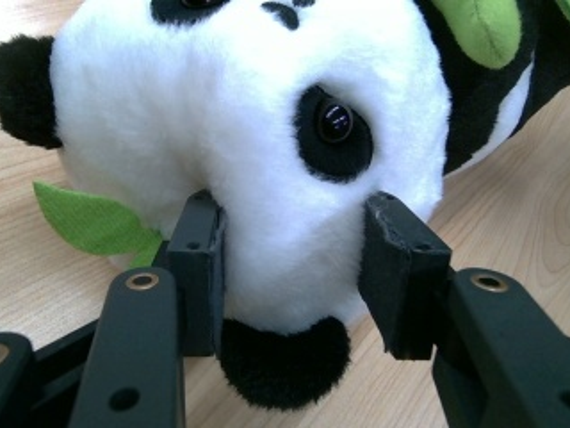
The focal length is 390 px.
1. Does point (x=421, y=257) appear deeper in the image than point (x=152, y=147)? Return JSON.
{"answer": false}
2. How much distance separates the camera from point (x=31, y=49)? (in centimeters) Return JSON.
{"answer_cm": 10}
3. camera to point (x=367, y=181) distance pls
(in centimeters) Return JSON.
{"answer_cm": 9}
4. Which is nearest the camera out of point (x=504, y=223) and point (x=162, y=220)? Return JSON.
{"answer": "point (x=162, y=220)"}
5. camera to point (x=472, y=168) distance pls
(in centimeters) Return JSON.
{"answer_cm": 26}
